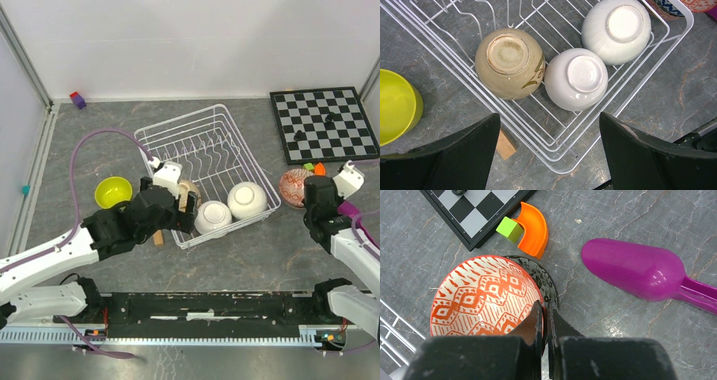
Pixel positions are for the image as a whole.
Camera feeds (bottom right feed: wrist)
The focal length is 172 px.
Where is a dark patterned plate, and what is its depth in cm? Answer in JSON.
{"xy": [540, 275], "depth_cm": 18.4}
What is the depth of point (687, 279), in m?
0.182
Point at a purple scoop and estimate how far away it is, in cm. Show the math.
Position in the image: (634, 271)
Edges: (645, 300), (657, 247)
Size in pixels = sqrt((657 - 645)^2 + (300 - 247)^2) = 54 px
True size: about 5.9 cm
Distance from the camera = focal length * true size / size in pixels = 172 * 5.9 / 54 = 18.8 cm
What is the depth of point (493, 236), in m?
0.273
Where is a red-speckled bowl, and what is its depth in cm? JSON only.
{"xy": [483, 297], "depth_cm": 18.6}
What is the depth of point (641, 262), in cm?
18.5
